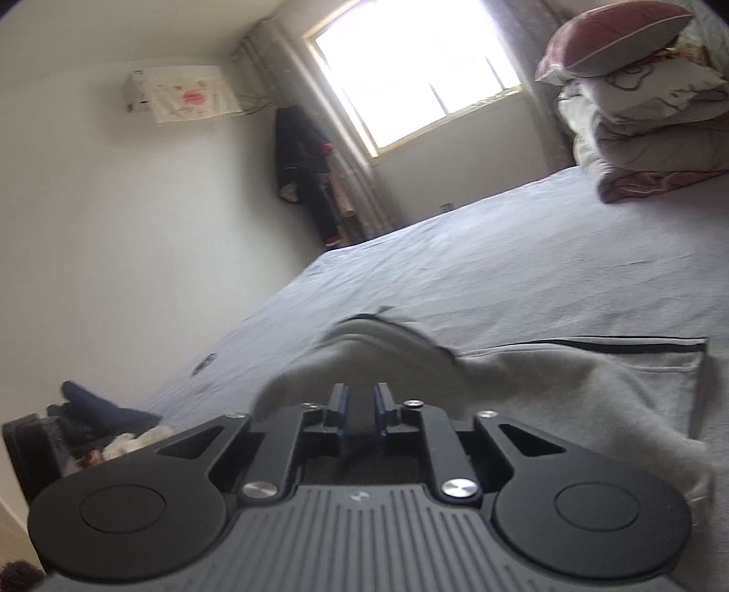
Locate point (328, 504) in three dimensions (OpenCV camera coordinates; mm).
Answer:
(-6, 35, 54)

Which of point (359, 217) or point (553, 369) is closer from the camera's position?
point (553, 369)

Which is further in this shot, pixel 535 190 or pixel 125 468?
pixel 535 190

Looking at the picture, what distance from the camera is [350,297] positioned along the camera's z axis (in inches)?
38.68

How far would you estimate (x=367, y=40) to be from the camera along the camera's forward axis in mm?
2109

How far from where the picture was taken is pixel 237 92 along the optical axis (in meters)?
2.338

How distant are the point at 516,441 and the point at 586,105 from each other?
0.932 metres

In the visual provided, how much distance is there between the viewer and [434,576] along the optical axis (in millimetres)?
37

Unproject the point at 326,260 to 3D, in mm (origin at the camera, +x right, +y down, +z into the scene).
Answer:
(-178, -265, 1828)

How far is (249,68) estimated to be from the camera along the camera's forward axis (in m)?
2.395

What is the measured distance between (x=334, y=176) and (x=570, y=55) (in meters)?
2.221

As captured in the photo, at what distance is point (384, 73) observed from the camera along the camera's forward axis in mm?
2231

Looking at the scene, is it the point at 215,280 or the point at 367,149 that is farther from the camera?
the point at 367,149

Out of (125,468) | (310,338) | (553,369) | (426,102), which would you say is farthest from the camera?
(426,102)

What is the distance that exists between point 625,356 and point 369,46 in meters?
2.879

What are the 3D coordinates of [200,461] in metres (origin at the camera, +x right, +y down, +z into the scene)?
(-0.035, 0.033, 0.063)

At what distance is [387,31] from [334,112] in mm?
846

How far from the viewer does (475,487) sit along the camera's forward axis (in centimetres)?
5.7

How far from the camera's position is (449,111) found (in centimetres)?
219.9

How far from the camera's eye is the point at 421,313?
0.627 metres

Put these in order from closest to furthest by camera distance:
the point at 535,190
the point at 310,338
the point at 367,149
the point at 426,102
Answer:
the point at 310,338 < the point at 535,190 < the point at 426,102 < the point at 367,149

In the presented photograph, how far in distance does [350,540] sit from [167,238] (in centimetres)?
219.4

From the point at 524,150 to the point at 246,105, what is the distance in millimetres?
2210
